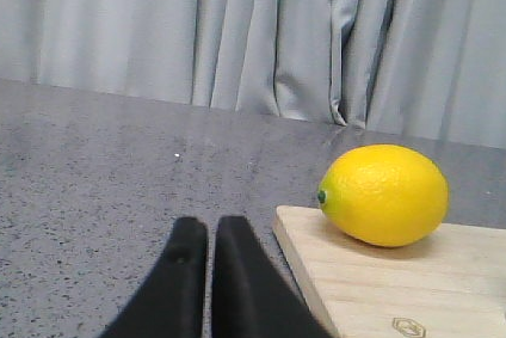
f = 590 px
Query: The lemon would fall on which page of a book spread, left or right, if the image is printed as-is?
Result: right
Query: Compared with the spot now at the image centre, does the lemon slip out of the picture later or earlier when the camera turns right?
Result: later
